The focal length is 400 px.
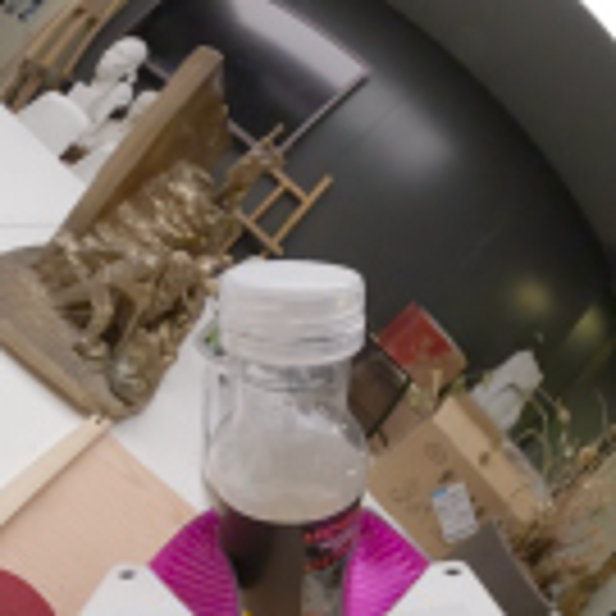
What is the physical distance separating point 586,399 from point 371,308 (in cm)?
235.4

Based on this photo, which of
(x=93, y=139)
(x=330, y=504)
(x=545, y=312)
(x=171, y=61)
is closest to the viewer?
(x=330, y=504)

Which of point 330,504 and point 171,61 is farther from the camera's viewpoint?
point 171,61

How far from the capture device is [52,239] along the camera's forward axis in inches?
17.01

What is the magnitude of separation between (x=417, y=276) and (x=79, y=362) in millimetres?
2259

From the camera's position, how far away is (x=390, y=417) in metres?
1.997

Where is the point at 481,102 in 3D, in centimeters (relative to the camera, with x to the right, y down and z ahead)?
(117.0, -141.8, 223.9)

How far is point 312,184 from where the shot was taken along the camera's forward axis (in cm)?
232.5

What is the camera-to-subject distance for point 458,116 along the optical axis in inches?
88.94

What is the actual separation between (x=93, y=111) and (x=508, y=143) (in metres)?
2.633

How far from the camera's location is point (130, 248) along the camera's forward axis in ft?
1.546

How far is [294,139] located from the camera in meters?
2.201

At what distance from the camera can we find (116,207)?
477 mm

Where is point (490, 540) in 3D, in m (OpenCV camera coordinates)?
(0.288, 0.347, 0.488)

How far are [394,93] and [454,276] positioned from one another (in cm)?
123.4

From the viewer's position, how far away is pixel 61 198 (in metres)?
0.755

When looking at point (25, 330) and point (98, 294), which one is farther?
point (98, 294)

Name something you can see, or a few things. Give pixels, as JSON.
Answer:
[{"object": "clear bottle", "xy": [285, 440]}]
